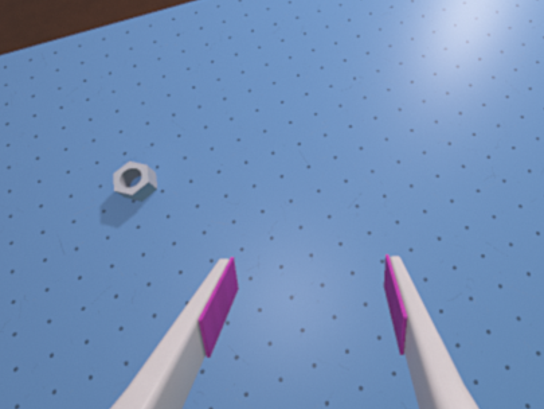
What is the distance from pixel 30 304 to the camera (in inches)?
10.52

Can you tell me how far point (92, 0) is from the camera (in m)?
1.54

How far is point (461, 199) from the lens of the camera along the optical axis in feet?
0.76

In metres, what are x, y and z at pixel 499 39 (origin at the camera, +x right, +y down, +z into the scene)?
(0.215, -0.155, 0.278)

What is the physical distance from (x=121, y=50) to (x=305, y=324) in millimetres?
309

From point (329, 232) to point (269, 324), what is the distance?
3.04 inches

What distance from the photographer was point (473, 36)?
0.934 feet

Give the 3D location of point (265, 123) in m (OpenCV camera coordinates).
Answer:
(-0.002, -0.069, 0.290)

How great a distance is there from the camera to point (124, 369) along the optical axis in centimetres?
23.6

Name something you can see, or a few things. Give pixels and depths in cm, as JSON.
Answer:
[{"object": "nut", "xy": [129, 176], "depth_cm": 28.7}]

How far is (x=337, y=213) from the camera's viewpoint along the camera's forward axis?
0.25m

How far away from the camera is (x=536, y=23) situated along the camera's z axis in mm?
277

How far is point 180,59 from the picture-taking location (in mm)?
335
